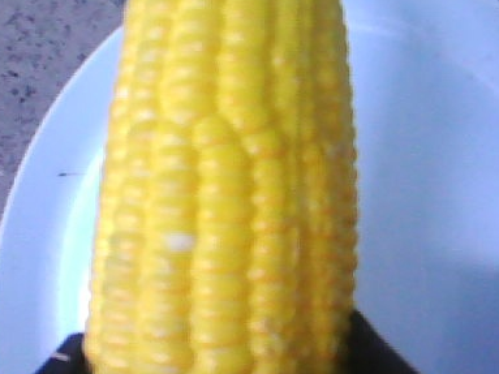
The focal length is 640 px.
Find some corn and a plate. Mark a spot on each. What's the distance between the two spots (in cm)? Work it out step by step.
Corn: pixel (222, 283), depth ≈ 8.6 cm
Plate: pixel (494, 158), depth ≈ 14.5 cm
Offset in the image plane ≈ 6.6 cm
Depth offset = 14.5 - 8.6 = 5.9 cm
Straight-line distance = √(offset in the image plane² + depth offset²) = √(6.6² + 5.9²) = 8.9 cm
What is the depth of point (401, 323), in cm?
15.4
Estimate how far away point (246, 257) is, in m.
0.087
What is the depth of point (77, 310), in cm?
21.4
